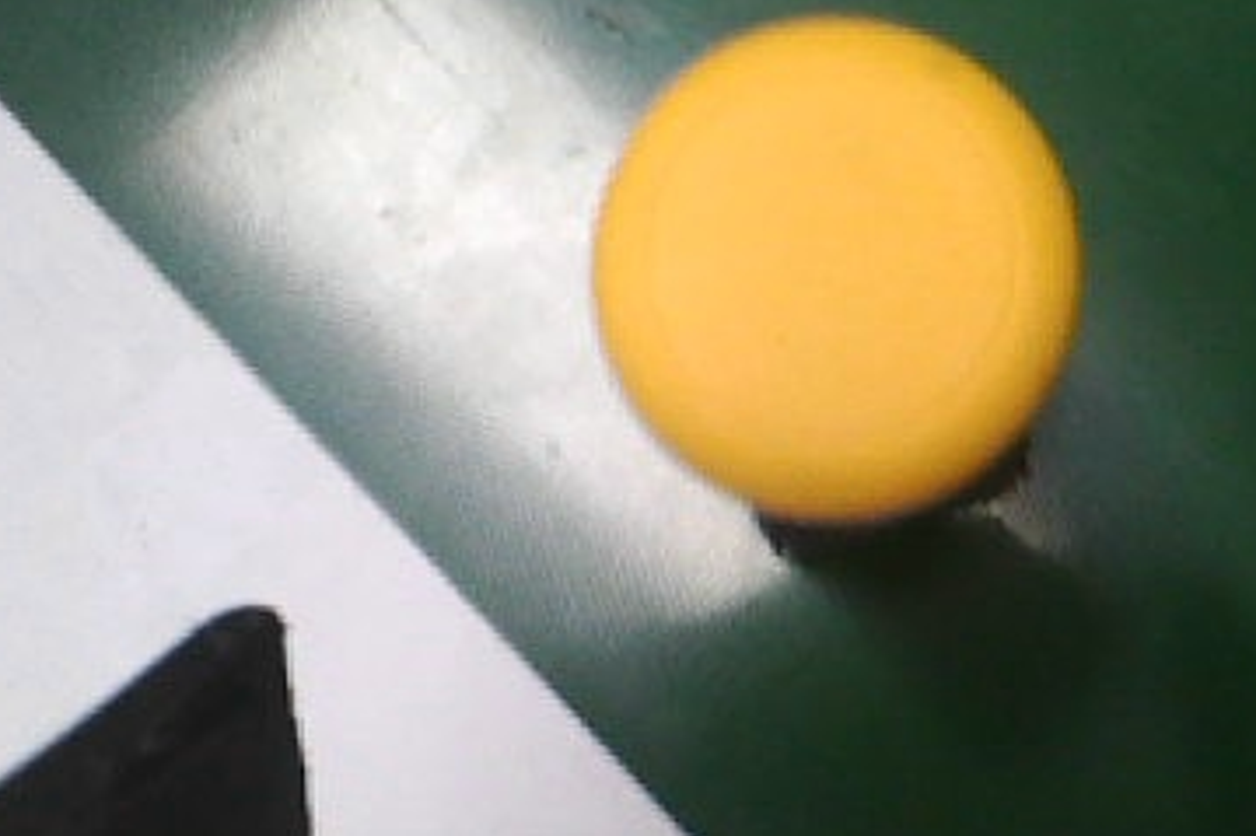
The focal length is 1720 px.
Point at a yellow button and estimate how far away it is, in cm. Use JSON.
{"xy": [834, 225], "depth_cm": 11.0}
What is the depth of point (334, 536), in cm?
27.2
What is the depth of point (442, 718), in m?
0.267
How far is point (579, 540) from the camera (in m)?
0.201
